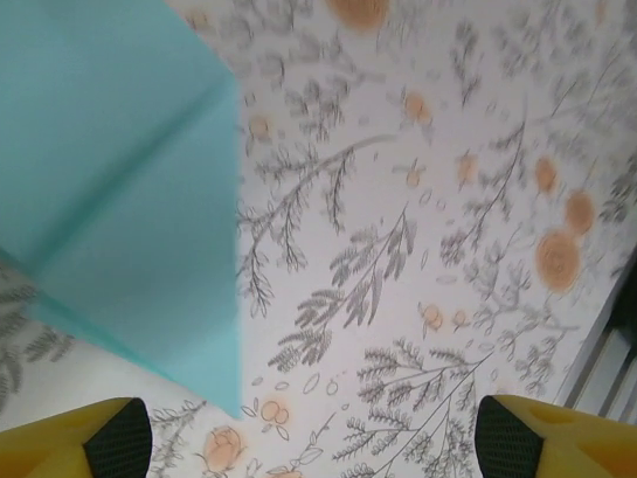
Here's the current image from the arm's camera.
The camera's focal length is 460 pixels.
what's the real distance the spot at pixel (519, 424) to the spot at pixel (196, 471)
15.5 centimetres
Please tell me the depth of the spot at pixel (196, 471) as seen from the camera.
18.7 centimetres
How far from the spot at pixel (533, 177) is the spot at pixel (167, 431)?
25.6 centimetres
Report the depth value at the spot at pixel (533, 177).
29.3 centimetres
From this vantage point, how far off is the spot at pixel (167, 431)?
18.4 centimetres
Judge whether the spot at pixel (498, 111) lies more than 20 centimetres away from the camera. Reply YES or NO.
YES
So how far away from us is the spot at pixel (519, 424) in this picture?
7.6 centimetres
